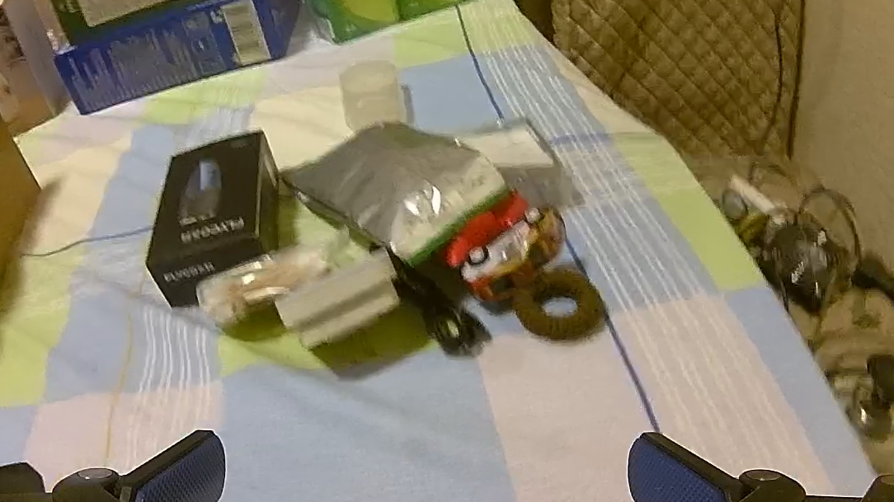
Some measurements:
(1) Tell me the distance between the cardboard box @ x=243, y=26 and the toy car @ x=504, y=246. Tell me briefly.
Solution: About 460 mm apart.
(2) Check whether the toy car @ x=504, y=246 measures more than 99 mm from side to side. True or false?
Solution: False
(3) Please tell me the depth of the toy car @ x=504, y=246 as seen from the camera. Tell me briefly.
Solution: Somewhere near 331 mm.
